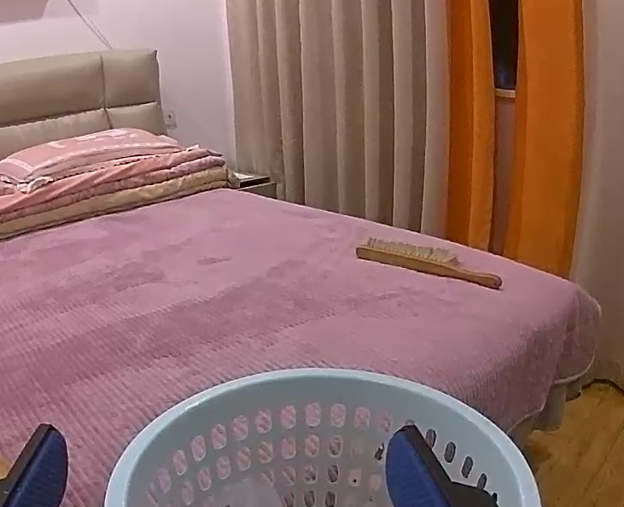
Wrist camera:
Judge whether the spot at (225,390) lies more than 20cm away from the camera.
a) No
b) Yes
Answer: b) Yes
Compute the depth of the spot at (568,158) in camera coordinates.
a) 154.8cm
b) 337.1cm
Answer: a) 154.8cm
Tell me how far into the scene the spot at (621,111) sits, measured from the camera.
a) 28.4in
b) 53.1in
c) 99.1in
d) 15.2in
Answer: b) 53.1in
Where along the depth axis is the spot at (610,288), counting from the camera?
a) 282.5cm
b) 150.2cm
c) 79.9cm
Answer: b) 150.2cm
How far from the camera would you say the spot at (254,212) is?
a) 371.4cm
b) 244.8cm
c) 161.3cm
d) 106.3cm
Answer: c) 161.3cm
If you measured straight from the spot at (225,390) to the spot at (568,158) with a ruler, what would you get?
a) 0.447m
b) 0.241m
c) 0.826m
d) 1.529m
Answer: d) 1.529m
